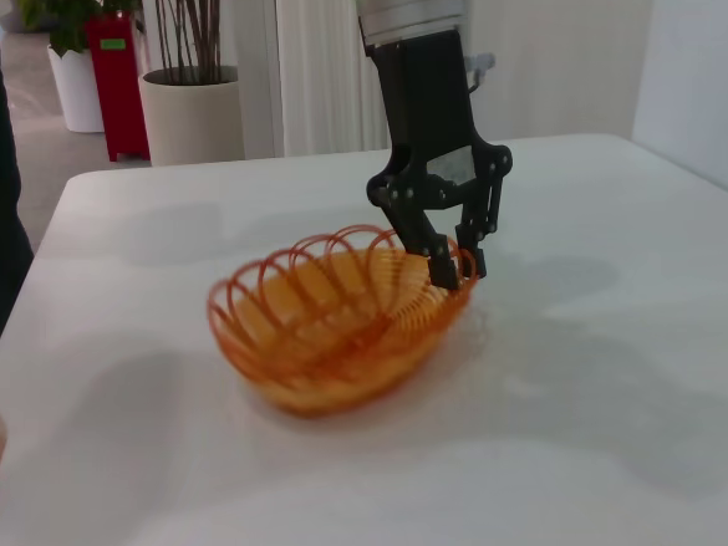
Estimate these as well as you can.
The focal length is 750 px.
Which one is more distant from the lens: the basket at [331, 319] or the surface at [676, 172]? The surface at [676, 172].
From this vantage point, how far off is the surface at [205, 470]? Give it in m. 0.358 m.
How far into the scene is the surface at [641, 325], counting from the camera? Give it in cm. 47.3 cm.
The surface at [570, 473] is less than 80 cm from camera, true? Yes.
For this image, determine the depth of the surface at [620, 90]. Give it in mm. 1014 mm.
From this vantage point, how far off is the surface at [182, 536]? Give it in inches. 12.6 in.
